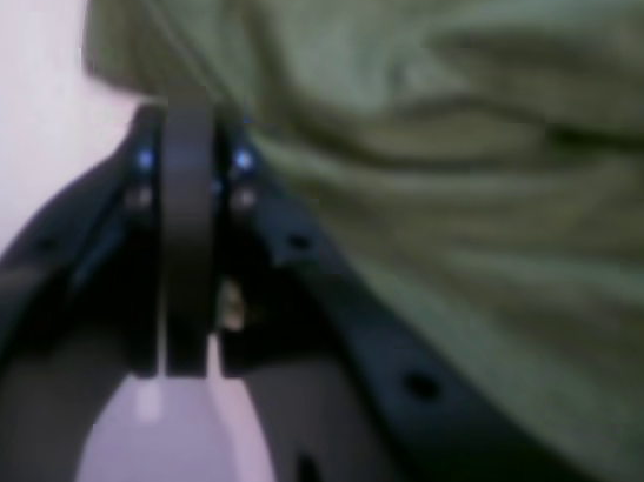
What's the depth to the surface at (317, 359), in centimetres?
7.8
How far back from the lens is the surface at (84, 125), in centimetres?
17.5
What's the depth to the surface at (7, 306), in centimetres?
6.8
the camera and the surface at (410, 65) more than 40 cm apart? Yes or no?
no
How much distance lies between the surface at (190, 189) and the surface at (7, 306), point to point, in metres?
0.034
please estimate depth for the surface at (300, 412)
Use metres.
0.085
